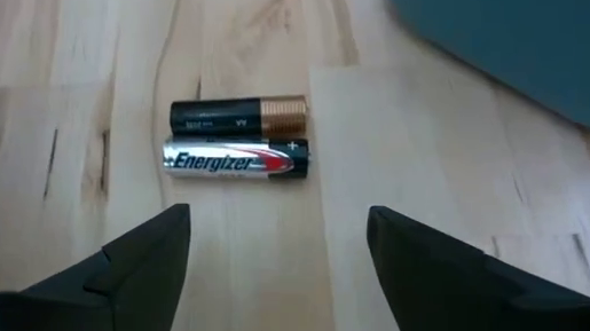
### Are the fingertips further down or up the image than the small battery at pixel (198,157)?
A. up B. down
B

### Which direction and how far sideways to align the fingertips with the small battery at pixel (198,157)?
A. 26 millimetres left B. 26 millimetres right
A

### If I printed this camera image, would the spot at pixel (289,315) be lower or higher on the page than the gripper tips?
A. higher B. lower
B

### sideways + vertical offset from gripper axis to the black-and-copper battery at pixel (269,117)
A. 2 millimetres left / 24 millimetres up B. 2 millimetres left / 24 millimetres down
A

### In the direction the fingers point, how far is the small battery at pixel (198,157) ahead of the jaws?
21 millimetres

